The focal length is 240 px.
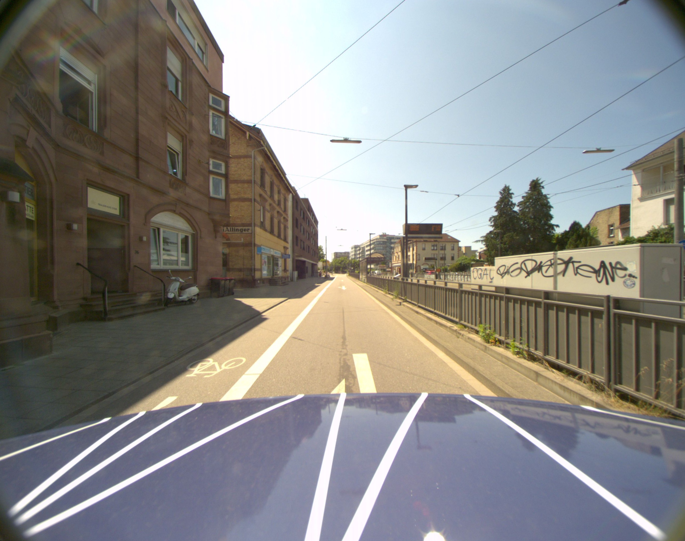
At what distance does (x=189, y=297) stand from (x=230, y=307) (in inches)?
62.8

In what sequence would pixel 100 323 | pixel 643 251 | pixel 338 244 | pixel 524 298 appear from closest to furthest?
pixel 524 298
pixel 100 323
pixel 643 251
pixel 338 244

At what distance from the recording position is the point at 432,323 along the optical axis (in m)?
6.27

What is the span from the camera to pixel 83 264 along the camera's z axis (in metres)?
6.66

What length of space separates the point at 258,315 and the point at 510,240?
141ft

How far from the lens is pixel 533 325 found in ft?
10.2

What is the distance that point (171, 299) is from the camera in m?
9.00

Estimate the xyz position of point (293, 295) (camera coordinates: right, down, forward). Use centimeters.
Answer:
(-346, 153, 1642)

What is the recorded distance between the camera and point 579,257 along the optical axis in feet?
82.3

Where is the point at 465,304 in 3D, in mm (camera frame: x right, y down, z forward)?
(2452, 630, 4838)

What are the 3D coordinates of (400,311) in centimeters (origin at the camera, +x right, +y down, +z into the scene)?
(206, 138, 876)

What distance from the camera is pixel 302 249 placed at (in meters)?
43.9

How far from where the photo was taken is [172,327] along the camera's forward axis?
22.2ft

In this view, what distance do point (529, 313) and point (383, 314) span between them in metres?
5.90

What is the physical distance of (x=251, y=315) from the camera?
8886 mm

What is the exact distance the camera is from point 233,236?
2023 centimetres

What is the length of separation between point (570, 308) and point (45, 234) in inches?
402

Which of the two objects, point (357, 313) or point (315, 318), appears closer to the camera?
point (315, 318)

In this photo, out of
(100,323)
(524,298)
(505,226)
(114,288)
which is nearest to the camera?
(524,298)

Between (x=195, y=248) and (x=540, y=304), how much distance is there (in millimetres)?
13354

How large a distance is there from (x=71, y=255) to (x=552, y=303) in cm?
1036

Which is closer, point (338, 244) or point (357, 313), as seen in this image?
point (357, 313)

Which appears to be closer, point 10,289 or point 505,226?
point 10,289
